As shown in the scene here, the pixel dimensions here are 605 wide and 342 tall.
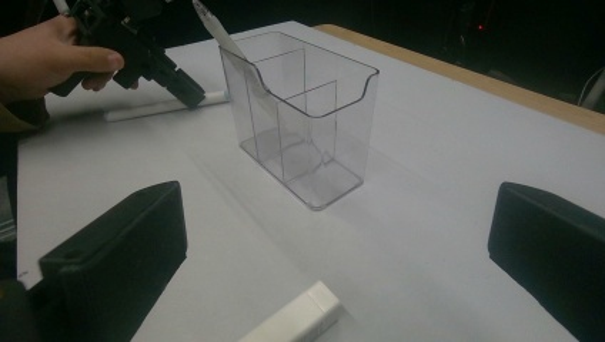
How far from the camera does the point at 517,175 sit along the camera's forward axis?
0.279 m

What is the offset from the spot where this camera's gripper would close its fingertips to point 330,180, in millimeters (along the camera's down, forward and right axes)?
(1, 126, 13)

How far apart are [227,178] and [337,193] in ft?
0.331

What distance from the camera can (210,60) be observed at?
51.0 centimetres

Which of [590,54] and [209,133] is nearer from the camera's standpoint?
[209,133]

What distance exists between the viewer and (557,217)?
6.5 centimetres

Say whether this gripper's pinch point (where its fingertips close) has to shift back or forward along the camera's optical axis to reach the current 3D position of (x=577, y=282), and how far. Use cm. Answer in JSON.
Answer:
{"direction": "back", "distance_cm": 5.0}

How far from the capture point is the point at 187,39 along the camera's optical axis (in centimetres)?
67.0

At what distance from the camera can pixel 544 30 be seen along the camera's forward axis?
159.0cm

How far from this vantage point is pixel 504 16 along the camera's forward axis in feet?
5.682

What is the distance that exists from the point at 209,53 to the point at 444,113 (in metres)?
0.394

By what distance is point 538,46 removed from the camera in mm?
1633

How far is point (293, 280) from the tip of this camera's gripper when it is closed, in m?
0.112

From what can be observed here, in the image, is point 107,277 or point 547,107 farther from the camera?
point 547,107

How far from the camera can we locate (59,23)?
298 mm

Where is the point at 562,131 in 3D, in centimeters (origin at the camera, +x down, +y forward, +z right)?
(-4.2, 33.3, 28.2)

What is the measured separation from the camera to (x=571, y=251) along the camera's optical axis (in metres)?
0.063

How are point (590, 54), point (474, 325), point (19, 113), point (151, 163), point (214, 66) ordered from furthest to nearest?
point (590, 54) > point (214, 66) > point (19, 113) > point (151, 163) > point (474, 325)

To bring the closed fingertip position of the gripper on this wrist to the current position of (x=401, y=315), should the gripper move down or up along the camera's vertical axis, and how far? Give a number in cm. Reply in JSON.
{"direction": "down", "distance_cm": 7.9}

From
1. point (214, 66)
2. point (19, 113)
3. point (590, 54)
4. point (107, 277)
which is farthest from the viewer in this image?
point (590, 54)

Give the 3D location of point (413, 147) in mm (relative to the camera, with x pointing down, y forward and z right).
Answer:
(-24, 314, 112)

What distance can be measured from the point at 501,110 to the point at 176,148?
0.376 meters

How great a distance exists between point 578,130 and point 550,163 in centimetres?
8.5

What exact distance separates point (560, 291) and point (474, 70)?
2254mm

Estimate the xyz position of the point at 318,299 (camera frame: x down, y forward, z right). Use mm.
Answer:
(71, 170, 9)

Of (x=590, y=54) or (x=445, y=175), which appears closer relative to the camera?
(x=445, y=175)

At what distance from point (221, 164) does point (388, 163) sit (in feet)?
0.523
